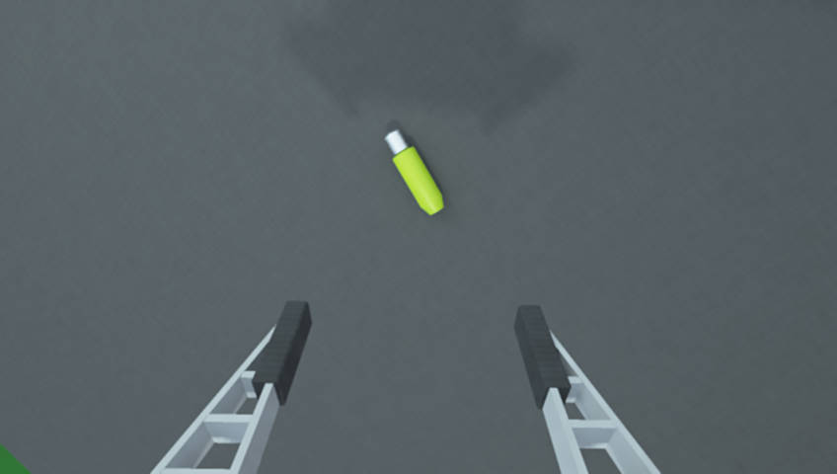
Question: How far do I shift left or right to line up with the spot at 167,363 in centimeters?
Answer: left by 20.3 cm

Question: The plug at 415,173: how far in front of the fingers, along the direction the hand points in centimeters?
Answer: 10.9 cm

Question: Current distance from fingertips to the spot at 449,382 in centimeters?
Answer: 15.7 cm

